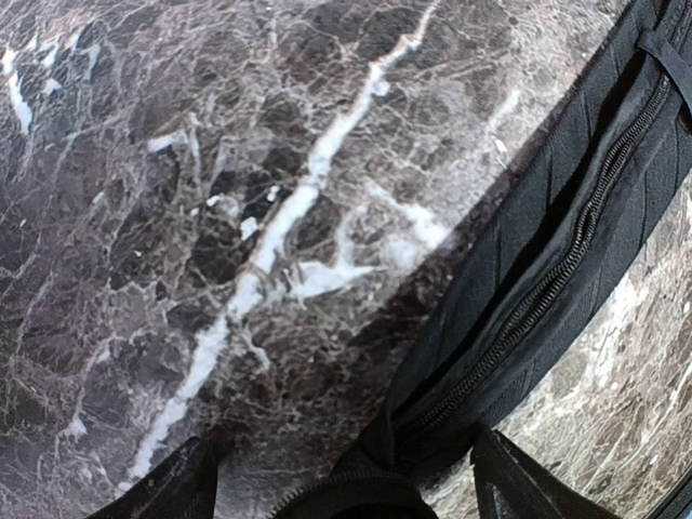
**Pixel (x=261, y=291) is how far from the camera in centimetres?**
It's about 9 cm away.

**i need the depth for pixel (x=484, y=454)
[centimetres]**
8 cm.

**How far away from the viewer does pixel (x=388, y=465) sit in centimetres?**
I'd say 9 cm.

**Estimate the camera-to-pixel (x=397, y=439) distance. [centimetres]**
Its depth is about 9 cm.

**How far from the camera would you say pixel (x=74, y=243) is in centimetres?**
I'd say 9 cm.

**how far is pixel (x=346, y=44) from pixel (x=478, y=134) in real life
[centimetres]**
Roughly 4 cm in a straight line.

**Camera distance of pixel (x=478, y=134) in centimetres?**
9 cm from the camera.

